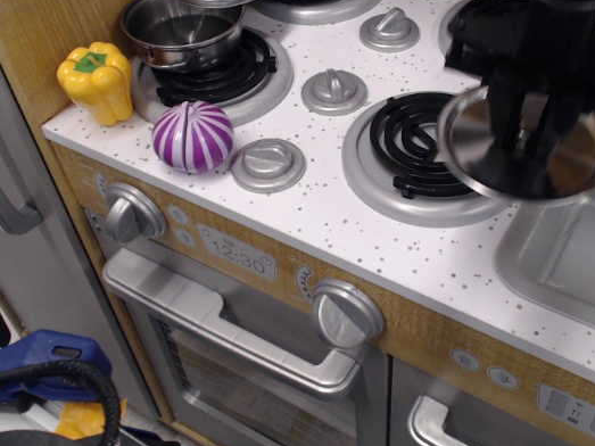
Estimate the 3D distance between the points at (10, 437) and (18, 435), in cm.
0.3
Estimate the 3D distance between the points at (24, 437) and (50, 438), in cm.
1.0
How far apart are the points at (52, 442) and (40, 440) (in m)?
0.005
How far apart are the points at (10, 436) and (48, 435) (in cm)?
1.4
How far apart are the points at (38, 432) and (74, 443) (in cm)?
1.6
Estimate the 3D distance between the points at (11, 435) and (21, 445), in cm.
0.6
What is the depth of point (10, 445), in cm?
25.7
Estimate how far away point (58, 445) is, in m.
0.26
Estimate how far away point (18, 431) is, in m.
0.26
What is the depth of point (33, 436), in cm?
25.9
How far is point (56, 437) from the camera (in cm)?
25.8
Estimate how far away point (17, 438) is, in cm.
25.8
